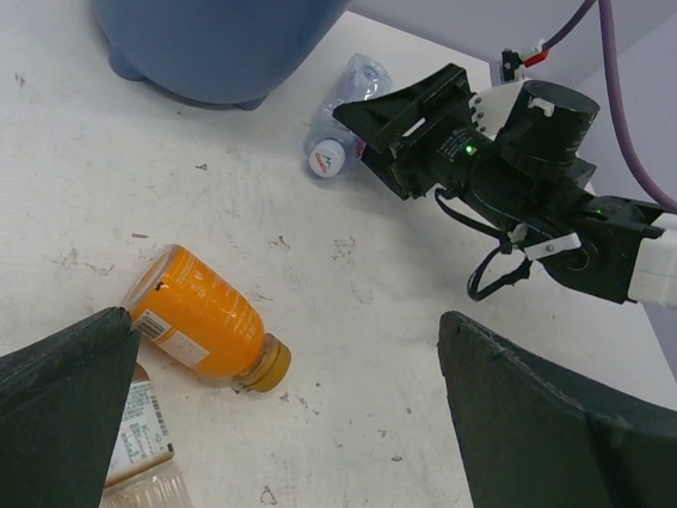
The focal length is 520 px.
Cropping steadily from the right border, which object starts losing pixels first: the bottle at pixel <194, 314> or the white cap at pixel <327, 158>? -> the white cap
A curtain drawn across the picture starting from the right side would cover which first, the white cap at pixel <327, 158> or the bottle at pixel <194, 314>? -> the white cap
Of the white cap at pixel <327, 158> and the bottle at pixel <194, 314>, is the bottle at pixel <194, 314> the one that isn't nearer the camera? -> no
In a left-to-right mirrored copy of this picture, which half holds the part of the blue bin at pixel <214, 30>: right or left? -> right
